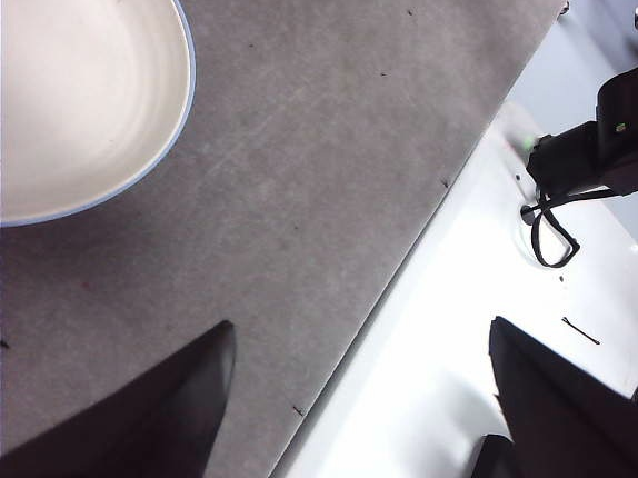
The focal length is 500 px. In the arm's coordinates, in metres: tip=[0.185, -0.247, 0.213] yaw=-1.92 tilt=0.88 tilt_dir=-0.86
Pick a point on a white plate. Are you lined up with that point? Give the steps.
White plate: at (77, 66)
Spot straight below the gripper: (184, 379)
Gap right in the picture ≈ -0.083 m
Gap up in the picture ≈ 0.158 m
Picture right, in the arm's axes = (cos(yaw), sin(yaw)) = (cos(-1.92), sin(-1.92)) = (-0.342, -0.940)
Picture up, in the arm's axes = (-sin(yaw), cos(yaw)) = (0.940, -0.342)
Move = gap right × picture right + gap up × picture up = -0.083 × (-0.342, -0.940) + 0.158 × (0.940, -0.342) = (0.177, 0.024) m
Goal = tip + move = (0.185, -0.247) + (0.177, 0.024) = (0.362, -0.223) m
Distance to move = √(0.177² + 0.024²) = 0.179 m
Lined up (within 0.02 m)? 0.179 ≥ 0.02, so no
